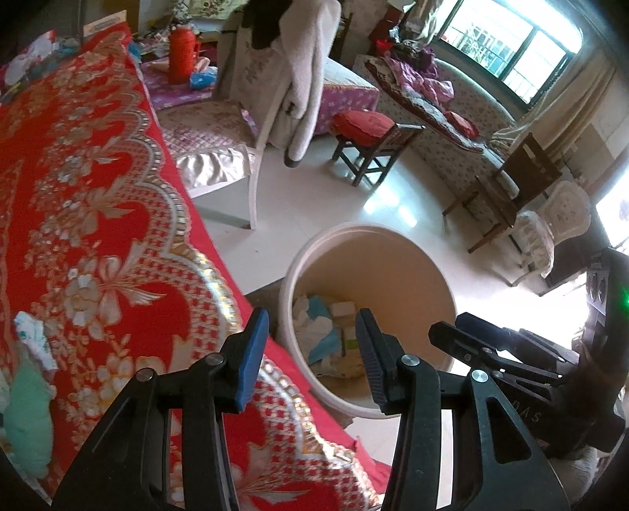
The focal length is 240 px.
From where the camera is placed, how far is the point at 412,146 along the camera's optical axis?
192.5 cm

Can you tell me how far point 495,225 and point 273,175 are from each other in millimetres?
1679

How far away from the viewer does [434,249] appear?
140.2 centimetres

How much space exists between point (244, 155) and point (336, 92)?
3.173ft

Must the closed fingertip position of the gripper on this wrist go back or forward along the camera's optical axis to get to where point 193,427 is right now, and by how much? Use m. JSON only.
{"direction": "back", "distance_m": 0.084}

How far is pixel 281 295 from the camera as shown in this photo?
0.847 ft

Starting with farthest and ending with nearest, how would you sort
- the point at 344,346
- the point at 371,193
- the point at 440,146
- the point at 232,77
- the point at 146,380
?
1. the point at 440,146
2. the point at 371,193
3. the point at 232,77
4. the point at 344,346
5. the point at 146,380

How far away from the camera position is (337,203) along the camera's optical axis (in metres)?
1.326

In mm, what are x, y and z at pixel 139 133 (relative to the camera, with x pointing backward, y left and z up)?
(-248, 246, 177)

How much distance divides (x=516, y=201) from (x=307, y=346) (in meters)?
2.008

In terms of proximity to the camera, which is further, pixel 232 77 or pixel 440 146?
pixel 440 146

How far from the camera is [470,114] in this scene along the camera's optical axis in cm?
178.2

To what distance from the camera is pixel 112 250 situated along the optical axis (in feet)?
0.572

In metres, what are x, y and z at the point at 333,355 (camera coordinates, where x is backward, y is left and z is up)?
(-0.438, -0.043, -0.190)

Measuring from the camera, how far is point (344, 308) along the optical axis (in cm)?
50.7

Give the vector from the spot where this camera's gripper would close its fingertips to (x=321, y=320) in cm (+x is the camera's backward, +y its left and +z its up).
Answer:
(-30.9, -2.0, -8.2)

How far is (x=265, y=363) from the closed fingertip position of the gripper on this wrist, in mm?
84

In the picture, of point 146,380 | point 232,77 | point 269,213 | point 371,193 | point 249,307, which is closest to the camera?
point 146,380

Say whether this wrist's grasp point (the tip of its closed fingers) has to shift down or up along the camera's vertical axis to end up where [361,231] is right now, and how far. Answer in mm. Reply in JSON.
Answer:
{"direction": "up", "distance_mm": 71}

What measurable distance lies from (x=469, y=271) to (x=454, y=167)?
0.901m

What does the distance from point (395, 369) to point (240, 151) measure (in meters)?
0.764

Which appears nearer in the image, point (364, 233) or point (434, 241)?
point (364, 233)

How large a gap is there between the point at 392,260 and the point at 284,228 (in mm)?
822

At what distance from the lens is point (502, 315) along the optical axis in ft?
4.378

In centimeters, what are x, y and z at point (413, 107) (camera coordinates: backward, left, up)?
(-169.2, -89.8, 131.4)

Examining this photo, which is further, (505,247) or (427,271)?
(505,247)

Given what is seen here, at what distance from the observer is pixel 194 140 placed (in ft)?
2.084
